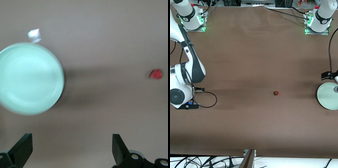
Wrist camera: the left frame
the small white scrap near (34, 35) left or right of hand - left
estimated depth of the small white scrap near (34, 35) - 36.5 cm
